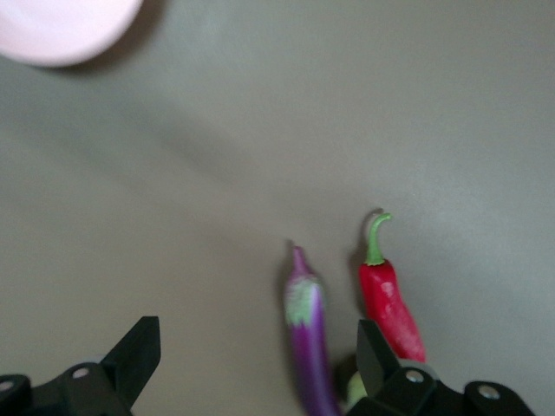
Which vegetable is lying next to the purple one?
The red chili pepper.

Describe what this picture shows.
A purple eggplant and a red chili pepper lie on a plain grayish surface near two black gripper fingers, with part of a pale pink round object in the upper left corner.

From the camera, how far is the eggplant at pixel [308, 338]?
0.328 meters

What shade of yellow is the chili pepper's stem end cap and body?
The body is red and the stem is green, not yellow.

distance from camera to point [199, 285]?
0.359 meters

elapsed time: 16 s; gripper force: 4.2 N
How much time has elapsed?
16 s

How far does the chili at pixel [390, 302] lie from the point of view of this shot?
0.318 meters

